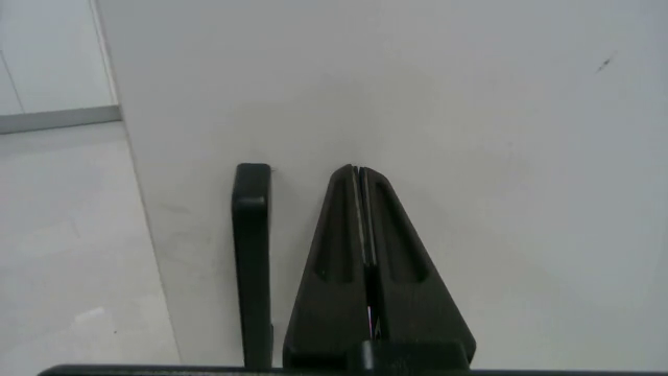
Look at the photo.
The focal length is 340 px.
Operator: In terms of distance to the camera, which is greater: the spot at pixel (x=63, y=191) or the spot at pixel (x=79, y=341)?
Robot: The spot at pixel (x=63, y=191).
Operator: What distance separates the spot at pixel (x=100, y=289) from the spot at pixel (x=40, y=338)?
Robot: About 17.4 cm.
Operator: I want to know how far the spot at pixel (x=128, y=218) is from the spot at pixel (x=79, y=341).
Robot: About 56.4 cm.
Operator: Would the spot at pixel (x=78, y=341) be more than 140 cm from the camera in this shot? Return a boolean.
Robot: False
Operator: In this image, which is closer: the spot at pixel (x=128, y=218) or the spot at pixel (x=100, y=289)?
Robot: The spot at pixel (x=100, y=289).
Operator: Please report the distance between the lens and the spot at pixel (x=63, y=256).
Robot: About 106.2 cm.
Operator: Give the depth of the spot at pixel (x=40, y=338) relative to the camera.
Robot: About 79.9 cm.
